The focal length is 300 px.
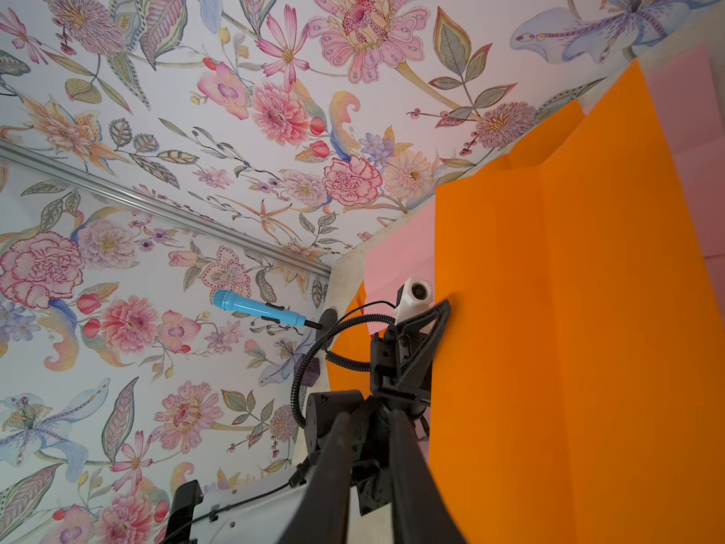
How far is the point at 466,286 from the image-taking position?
272mm

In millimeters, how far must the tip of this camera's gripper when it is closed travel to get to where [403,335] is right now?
220

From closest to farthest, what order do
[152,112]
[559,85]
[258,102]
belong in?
[559,85], [258,102], [152,112]

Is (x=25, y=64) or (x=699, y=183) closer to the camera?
(x=699, y=183)

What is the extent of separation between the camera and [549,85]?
40.9cm

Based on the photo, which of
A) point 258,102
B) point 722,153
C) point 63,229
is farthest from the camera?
point 63,229

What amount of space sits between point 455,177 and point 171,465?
89.9 cm

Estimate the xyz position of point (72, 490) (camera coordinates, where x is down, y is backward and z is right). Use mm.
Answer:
(425, -664, -605)

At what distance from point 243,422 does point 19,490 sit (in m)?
0.416

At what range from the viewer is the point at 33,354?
0.678 metres

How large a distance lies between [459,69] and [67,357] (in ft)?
3.143

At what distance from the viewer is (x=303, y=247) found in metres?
0.975

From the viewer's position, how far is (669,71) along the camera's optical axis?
310 millimetres

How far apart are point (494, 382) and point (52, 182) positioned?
41.34 inches

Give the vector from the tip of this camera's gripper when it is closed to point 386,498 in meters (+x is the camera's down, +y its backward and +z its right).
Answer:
(0.198, -0.265, 0.025)

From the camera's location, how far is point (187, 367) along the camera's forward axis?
0.821 meters

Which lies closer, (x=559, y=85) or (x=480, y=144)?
(x=559, y=85)

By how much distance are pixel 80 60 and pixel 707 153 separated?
0.840 metres

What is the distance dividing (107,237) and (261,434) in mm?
631

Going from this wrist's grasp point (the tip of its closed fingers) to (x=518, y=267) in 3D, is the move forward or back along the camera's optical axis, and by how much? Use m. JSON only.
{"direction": "forward", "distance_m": 0.161}

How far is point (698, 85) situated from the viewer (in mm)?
285

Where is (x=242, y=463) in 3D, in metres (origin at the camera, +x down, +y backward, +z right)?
(0.472, -0.831, -0.318)

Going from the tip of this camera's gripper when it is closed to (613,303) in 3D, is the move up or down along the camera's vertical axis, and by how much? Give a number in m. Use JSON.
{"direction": "up", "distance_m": 0.028}

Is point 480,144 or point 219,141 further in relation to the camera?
point 219,141

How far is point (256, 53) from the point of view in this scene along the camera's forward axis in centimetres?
43.8

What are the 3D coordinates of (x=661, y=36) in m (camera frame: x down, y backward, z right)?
(-0.259, -0.341, 0.354)

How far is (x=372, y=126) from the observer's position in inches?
20.24
